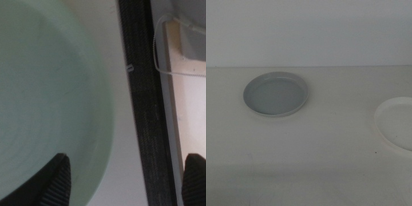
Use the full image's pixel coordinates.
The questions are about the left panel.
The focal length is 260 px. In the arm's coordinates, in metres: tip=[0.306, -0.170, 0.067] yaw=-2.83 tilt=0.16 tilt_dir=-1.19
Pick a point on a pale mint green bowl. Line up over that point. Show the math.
Pale mint green bowl: at (10, 109)
Going straight down, the gripper lands at: (123, 127)
Gap right in the image ~ -0.076 m
Gap up in the image ~ 0.015 m
Image right, in the arm's axes = (cos(yaw), sin(yaw)) = (cos(-2.83), sin(-2.83)) = (-0.952, -0.307)
Image up, in the arm's axes = (-sin(yaw), cos(yaw)) = (0.307, -0.952)
Move = gap right * image right + gap up * image up = -0.076 * (-0.952, -0.307) + 0.015 * (0.307, -0.952) = (0.077, 0.009) m
Target = tip + move = (0.306, -0.170) + (0.077, 0.009) = (0.383, -0.161) m
Distance to move = sqrt(0.077**2 + 0.009**2) = 0.078 m
Lined up before moving (within 0.02 m)? 0.078 >= 0.02, so no
